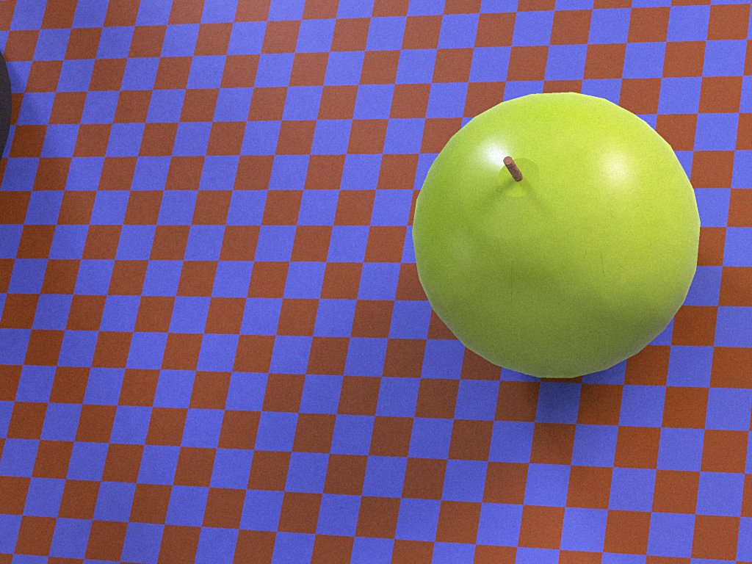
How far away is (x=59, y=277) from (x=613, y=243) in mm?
216

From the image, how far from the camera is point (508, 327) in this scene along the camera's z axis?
0.562 meters

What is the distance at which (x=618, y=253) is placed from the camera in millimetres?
552

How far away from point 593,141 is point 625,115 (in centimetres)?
1.9

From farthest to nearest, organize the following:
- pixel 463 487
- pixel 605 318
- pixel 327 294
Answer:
pixel 327 294, pixel 463 487, pixel 605 318

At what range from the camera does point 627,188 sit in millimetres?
555

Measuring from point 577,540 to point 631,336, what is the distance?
0.208ft

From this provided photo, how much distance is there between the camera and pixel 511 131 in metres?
0.566

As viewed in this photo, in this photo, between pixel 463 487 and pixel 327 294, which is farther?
pixel 327 294

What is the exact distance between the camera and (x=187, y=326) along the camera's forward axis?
663 millimetres

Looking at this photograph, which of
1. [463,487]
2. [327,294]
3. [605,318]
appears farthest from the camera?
[327,294]

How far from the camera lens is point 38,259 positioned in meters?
0.694

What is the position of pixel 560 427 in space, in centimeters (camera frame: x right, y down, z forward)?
(5.3, 4.2, 60.5)

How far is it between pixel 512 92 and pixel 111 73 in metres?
0.146

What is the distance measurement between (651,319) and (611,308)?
0.055ft

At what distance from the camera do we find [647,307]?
56.2 cm

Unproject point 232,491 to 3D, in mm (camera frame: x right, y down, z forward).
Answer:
(-44, 64, 634)

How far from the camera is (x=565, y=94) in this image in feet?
1.898

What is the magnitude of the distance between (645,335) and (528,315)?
37mm

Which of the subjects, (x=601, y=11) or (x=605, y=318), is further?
(x=601, y=11)

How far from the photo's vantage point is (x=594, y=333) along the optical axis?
56.1 cm

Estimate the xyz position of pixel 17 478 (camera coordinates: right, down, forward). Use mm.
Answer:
(-113, 62, 662)

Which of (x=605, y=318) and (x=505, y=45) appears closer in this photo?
(x=605, y=318)
